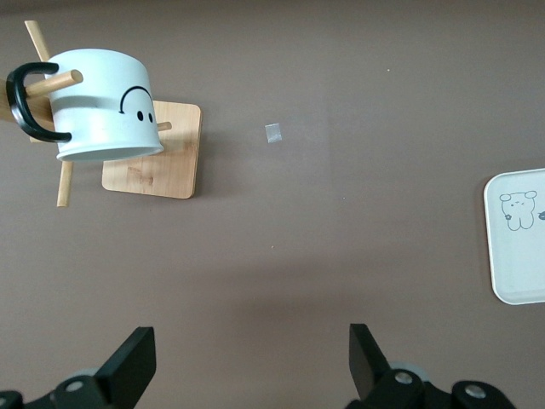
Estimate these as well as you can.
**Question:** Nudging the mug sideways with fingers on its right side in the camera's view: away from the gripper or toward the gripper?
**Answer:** away from the gripper

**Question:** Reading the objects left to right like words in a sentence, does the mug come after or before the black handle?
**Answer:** after

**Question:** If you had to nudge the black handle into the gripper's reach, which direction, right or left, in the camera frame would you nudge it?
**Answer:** right

